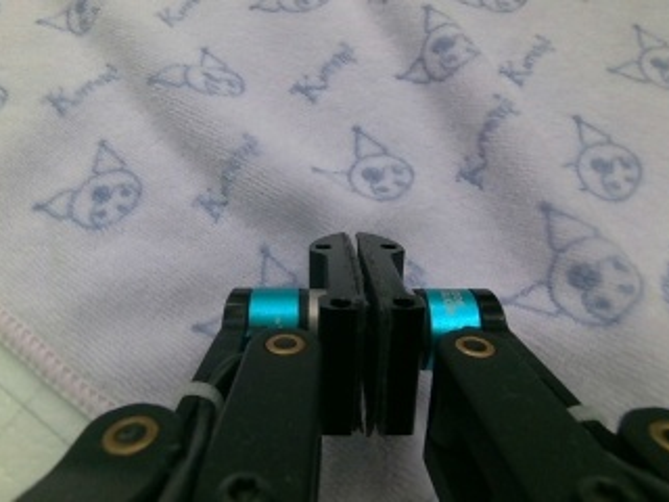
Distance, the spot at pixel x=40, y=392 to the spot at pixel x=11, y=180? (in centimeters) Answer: 6.5 cm
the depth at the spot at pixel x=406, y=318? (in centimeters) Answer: 7.8 cm
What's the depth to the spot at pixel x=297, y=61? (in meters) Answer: 0.158 m
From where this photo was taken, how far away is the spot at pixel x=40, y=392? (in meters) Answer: 0.099 m
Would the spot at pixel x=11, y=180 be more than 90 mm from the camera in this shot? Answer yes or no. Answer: yes
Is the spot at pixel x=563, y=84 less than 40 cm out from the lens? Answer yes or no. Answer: yes
